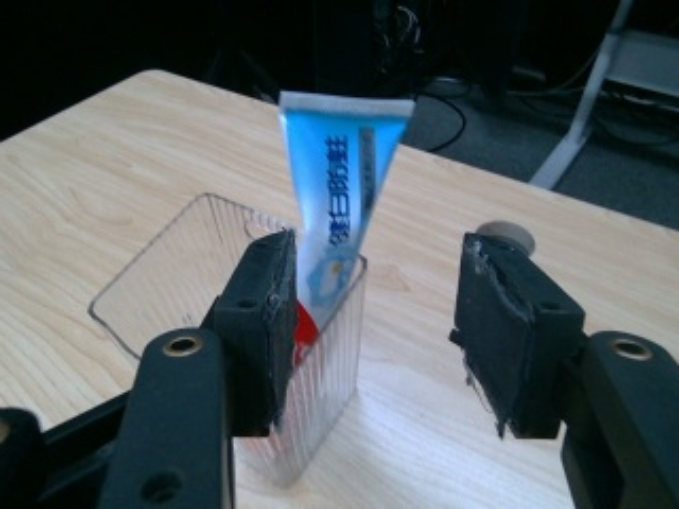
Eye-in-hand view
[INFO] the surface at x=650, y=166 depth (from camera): 149.5 cm
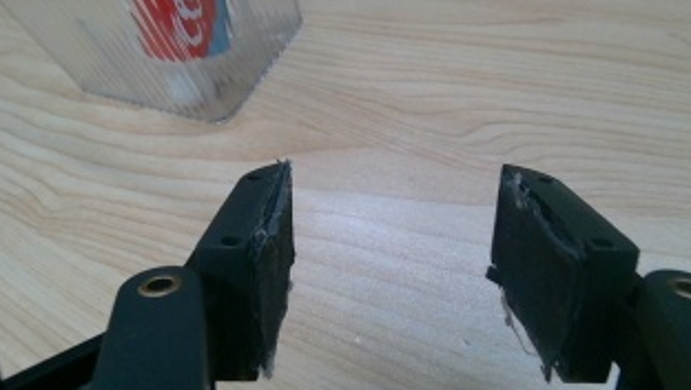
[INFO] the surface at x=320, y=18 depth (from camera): 25.1 cm
